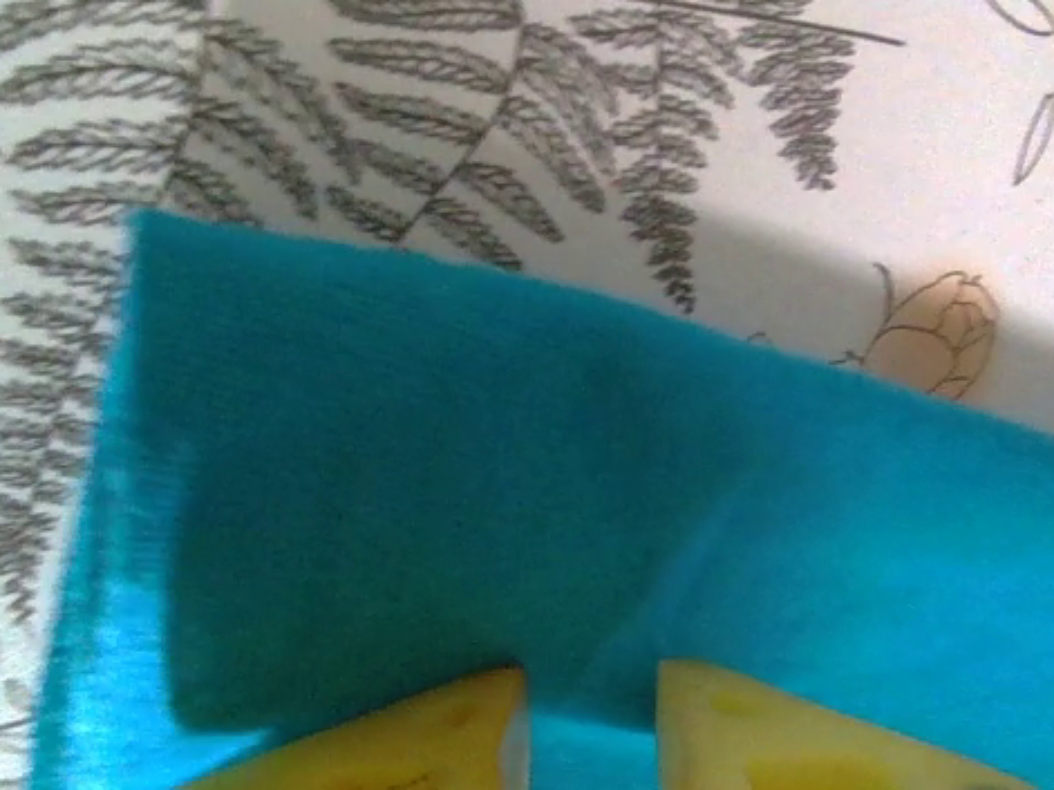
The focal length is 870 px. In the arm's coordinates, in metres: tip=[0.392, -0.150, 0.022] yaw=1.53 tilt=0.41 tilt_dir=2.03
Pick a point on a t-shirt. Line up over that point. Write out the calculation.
T-shirt: at (748, 567)
Going straight down, the gripper lands at: (592, 707)
Error right in the image ≈ 0.017 m
Error up in the image ≈ 0.015 m
Image right, in the arm's axes = (cos(yaw), sin(yaw)) = (cos(1.53), sin(1.53)) = (0.041, 0.999)
Image up, in the arm's axes = (-sin(yaw), cos(yaw)) = (-0.999, 0.041)
Move = error right × image right + error up × image up = 0.017 × (0.041, 0.999) + 0.015 × (-0.999, 0.041) = (-0.014, 0.018) m
Goal = tip + move = (0.392, -0.150) + (-0.014, 0.018) = (0.378, -0.132) m
Length of the move = √((-0.014)² + 0.018²) = 0.023 m
Already lined up (within 0.02 m)? 0.023 ≥ 0.02, so no
